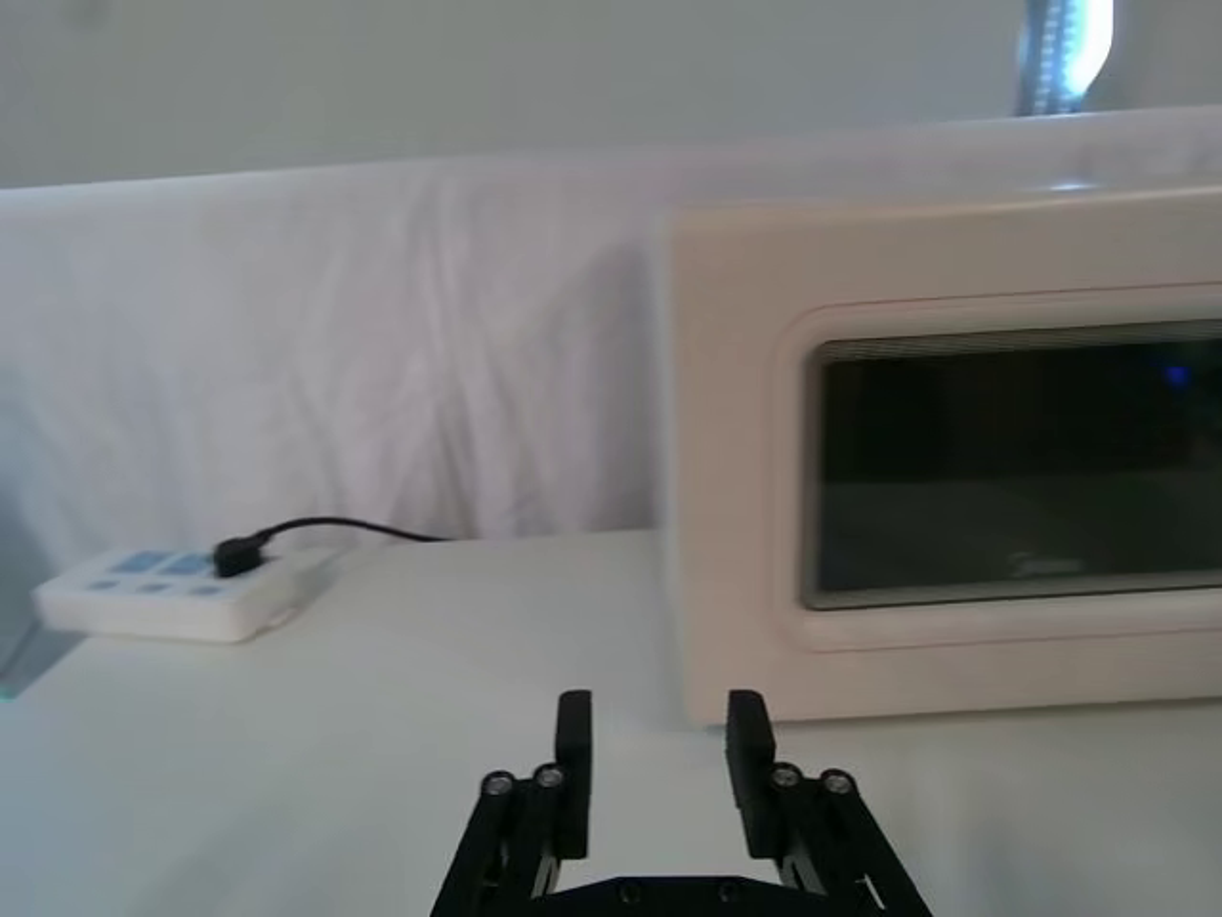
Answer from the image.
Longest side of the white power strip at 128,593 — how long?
Approximately 18.6 cm.
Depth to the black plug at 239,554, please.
Approximately 52.8 cm.
